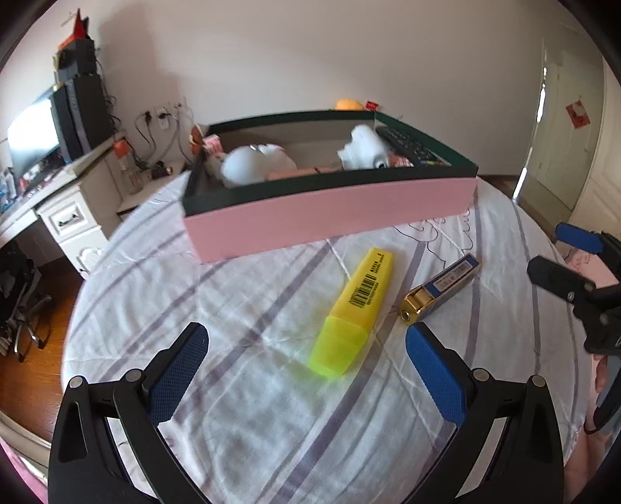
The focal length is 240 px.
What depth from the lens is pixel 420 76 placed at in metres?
1.077

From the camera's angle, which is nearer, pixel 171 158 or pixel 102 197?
pixel 102 197

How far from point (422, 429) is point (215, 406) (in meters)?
0.109

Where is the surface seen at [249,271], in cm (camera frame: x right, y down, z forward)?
(-4.0, 1.2, 17.2)

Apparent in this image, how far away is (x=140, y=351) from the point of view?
0.393ft

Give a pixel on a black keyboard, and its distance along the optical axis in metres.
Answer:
(411, 145), 0.249 metres

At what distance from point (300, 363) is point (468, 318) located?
0.118 metres

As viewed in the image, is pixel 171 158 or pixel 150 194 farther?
pixel 171 158

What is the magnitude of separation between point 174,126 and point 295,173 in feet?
3.819

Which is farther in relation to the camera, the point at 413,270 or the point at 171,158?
the point at 171,158

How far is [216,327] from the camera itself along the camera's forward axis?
5.44 inches

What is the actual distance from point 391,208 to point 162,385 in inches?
7.80

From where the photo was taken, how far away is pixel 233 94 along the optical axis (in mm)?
959

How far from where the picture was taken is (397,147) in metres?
0.252

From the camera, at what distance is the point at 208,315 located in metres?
0.144

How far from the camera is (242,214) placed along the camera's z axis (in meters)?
0.162

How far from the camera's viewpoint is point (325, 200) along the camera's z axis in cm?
17.2

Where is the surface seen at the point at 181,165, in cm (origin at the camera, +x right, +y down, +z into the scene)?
(-62.2, -45.5, 103.5)

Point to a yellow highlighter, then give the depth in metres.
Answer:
(355, 312), 0.129 metres
